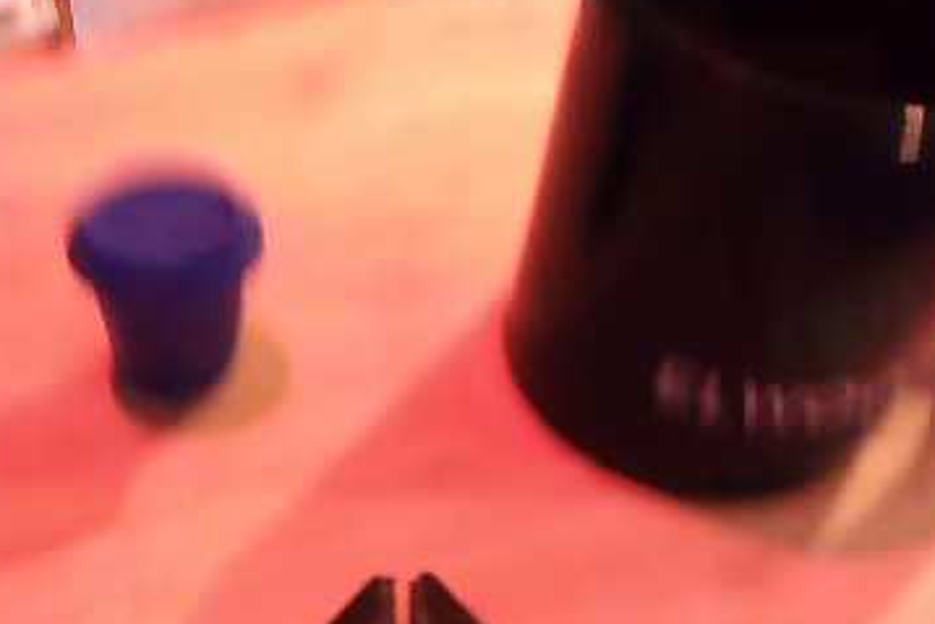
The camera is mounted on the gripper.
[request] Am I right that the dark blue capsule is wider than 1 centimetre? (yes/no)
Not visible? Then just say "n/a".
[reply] Yes
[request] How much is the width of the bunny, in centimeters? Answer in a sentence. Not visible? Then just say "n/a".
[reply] n/a
